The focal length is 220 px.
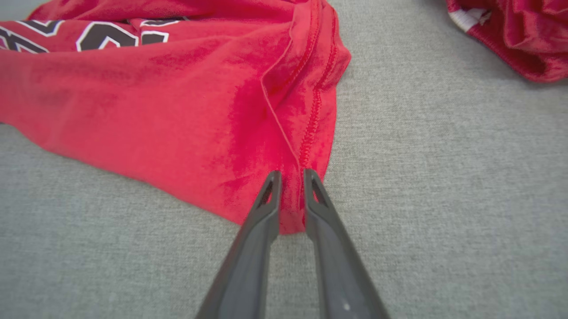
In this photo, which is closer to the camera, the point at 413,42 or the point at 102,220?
the point at 102,220

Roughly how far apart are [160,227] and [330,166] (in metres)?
0.096

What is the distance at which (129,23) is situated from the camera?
177 millimetres

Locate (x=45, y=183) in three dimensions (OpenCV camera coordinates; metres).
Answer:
(-0.153, 0.016, 0.133)

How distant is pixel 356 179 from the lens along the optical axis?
0.115 meters

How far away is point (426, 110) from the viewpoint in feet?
0.424

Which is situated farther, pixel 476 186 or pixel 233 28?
pixel 233 28

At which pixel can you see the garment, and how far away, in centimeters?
[177,111], 12.8 centimeters

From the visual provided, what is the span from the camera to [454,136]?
0.394ft

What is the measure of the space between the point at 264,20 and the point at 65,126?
160 mm

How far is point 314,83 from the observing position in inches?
5.08

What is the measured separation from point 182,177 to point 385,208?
106 millimetres

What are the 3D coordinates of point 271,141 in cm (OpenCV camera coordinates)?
(-0.6, -1.0, 11.9)

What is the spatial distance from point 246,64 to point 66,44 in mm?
149

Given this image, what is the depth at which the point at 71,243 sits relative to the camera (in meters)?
0.116

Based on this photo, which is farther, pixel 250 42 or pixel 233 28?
pixel 233 28

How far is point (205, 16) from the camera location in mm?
184

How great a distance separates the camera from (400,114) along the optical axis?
0.425 feet
